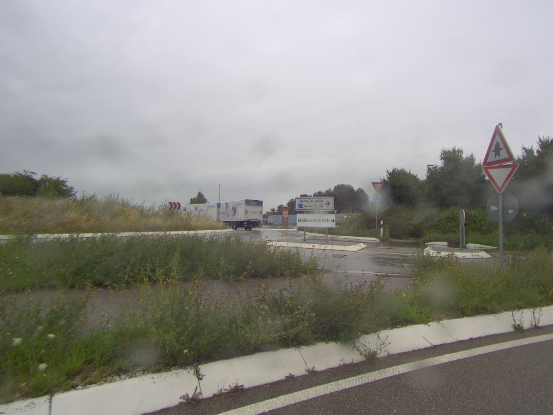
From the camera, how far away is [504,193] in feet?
75.3

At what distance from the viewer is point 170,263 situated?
20.6 ft

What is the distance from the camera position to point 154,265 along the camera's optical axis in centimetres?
629

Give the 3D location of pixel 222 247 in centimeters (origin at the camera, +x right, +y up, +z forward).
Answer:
(-124, -89, 779)

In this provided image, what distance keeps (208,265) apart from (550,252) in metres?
6.74

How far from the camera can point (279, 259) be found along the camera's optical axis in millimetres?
7284

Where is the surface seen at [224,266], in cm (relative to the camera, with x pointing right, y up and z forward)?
(-102, -110, 660)

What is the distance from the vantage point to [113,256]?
19.3 feet

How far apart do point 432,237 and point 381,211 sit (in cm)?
922

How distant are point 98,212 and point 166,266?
684 inches

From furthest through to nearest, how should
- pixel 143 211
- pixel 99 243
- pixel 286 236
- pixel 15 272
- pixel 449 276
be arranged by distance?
pixel 143 211
pixel 286 236
pixel 99 243
pixel 15 272
pixel 449 276

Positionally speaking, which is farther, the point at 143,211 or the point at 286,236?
the point at 143,211

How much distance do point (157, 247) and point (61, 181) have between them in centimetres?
3301

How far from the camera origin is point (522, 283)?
207 inches

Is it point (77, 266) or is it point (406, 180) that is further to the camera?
point (406, 180)

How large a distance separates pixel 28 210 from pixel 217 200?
2990cm

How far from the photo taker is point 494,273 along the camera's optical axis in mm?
4746

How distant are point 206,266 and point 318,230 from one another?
69.4 feet

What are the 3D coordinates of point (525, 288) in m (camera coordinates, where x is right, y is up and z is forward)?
(3.90, -1.22, 5.38)

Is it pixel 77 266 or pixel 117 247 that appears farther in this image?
pixel 117 247

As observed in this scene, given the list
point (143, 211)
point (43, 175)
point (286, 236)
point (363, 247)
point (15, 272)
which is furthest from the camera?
point (43, 175)

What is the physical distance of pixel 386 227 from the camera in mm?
26973

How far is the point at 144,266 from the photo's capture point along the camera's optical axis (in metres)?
6.42
